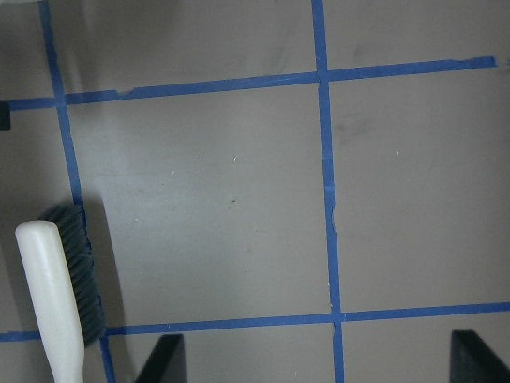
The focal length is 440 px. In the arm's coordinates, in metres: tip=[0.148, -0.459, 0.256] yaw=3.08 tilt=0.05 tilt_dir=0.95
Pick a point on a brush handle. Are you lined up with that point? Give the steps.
Brush handle: pixel (39, 241)
Where the gripper would land: (305, 205)
Offset right in the picture ≈ -0.229 m
Offset up in the picture ≈ -0.016 m
Picture right, in the arm's axes = (cos(yaw), sin(yaw)) = (cos(3.08), sin(3.08)) = (-0.998, 0.062)
Picture up, in the arm's axes = (-sin(yaw), cos(yaw)) = (-0.062, -0.998)
Move = offset right * picture right + offset up * picture up = -0.229 * (-0.998, 0.062) + (-0.016) * (-0.062, -0.998) = (0.230, 0.002) m
Target = tip + move = (0.148, -0.459) + (0.230, 0.002) = (0.378, -0.457) m
Length of the move = sqrt(0.230^2 + 0.002^2) = 0.230 m
Lined up (within 0.02 m)? 0.230 >= 0.02, so no
